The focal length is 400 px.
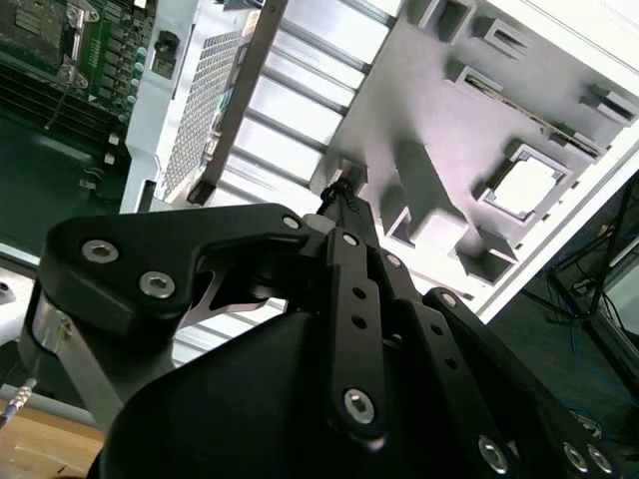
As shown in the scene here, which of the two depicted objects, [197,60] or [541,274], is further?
[541,274]

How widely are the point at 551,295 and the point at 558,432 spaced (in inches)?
58.13

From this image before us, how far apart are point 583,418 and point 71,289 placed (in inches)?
90.89

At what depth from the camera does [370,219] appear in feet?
0.509

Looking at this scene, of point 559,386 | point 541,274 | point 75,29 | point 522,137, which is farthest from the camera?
point 559,386

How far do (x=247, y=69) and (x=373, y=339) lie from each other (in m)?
0.295

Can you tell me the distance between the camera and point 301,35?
0.322 metres

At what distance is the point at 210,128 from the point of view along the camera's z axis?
1.017 ft

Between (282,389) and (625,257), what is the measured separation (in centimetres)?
156.6

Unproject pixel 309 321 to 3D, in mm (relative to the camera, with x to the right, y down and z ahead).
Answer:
(-2, 19, 89)

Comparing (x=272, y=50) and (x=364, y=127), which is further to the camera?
(x=364, y=127)

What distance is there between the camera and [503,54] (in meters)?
0.315

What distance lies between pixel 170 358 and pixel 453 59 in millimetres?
326

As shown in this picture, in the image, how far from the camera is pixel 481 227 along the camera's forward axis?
397 mm

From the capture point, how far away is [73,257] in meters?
0.072

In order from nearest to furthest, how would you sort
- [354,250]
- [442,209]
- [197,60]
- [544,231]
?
[354,250] → [197,60] → [442,209] → [544,231]

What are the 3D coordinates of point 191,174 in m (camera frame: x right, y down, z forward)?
(-0.102, -0.050, 0.317)

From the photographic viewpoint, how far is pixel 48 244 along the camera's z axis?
7.3 cm

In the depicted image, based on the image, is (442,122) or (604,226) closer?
(442,122)

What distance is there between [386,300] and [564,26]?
1.045 ft

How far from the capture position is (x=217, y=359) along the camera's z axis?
70 mm

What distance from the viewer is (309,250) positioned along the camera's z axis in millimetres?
118

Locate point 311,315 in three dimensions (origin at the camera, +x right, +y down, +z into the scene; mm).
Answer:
(-2, 18, 92)
